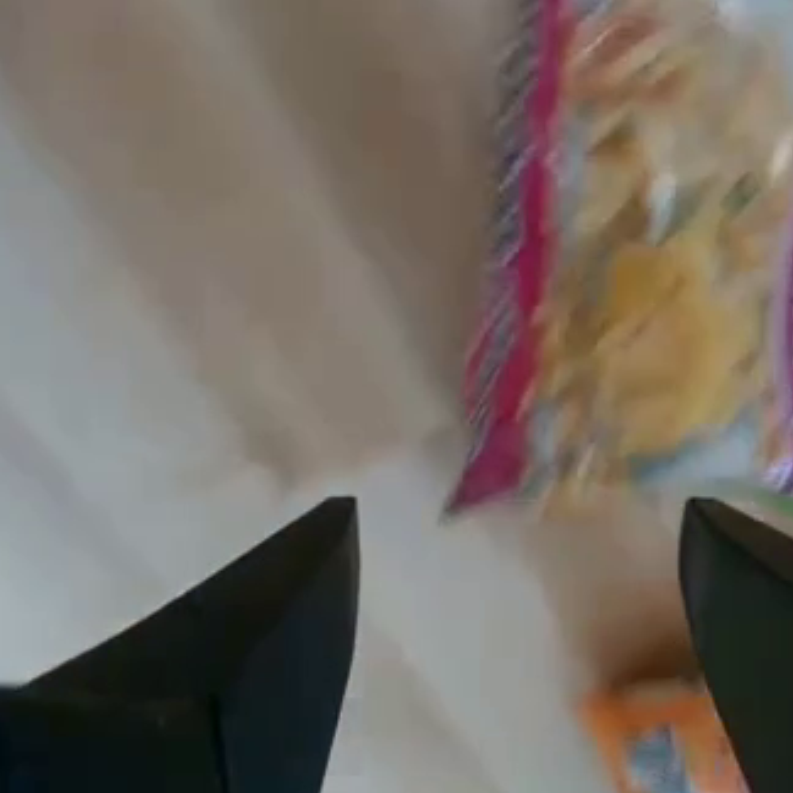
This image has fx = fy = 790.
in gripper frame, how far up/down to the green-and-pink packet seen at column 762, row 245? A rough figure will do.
Up 3 cm.

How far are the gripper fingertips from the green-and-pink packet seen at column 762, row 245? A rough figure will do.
~6 cm.

